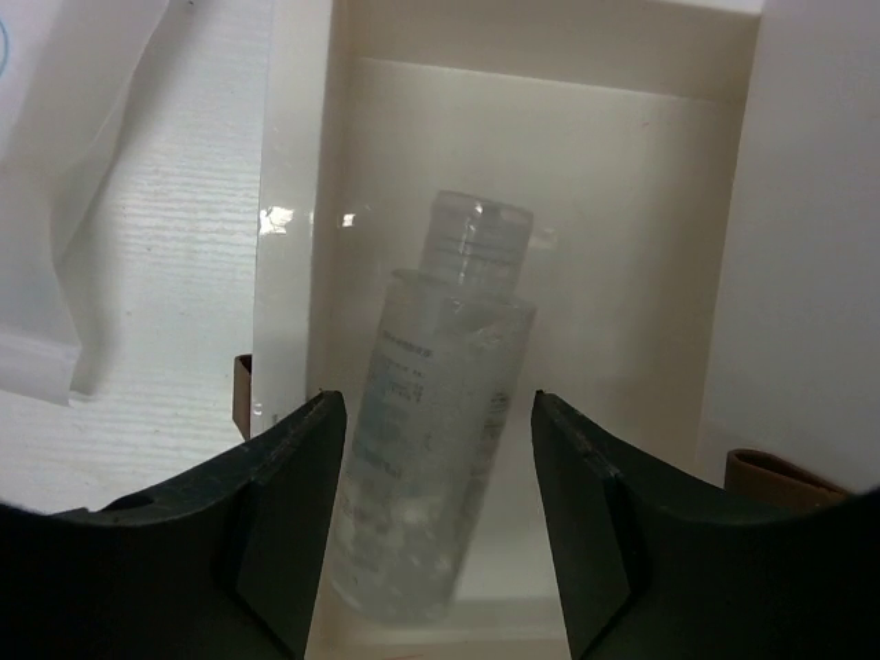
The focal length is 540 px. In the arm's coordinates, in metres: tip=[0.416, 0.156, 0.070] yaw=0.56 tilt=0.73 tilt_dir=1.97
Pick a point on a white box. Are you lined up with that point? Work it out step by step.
White box: at (660, 206)
Going straight down, the gripper lands at: (427, 386)
Error right in the image: about 0.098 m
Error up in the image: about 0.059 m
Image right, in the arm's axes = (cos(yaw), sin(yaw)) = (cos(0.56), sin(0.56)) = (0.847, 0.531)
Image up, in the arm's axes = (-sin(yaw), cos(yaw)) = (-0.531, 0.847)
Move = error right * image right + error up * image up = 0.098 * (0.847, 0.531) + 0.059 * (-0.531, 0.847) = (0.052, 0.102) m
Target = tip + move = (0.416, 0.156) + (0.052, 0.102) = (0.468, 0.258) m
Distance to move = sqrt(0.052^2 + 0.102^2) = 0.114 m
Lined up (within 0.02 m)? 0.114 >= 0.02, so no
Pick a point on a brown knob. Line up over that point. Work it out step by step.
Brown knob: at (770, 475)
Going straight down, the gripper lands at: (427, 386)
Error right in the image: about 0.066 m
Error up in the image: about -0.006 m
Image right, in the arm's axes = (cos(yaw), sin(yaw)) = (cos(0.56), sin(0.56)) = (0.847, 0.531)
Image up, in the arm's axes = (-sin(yaw), cos(yaw)) = (-0.531, 0.847)
Move = error right * image right + error up * image up = 0.066 * (0.847, 0.531) + (-0.006) * (-0.531, 0.847) = (0.059, 0.030) m
Target = tip + move = (0.416, 0.156) + (0.059, 0.030) = (0.475, 0.186) m
Distance to move = sqrt(0.059^2 + 0.030^2) = 0.066 m
Lined up already (within 0.02 m)? 0.066 >= 0.02, so no
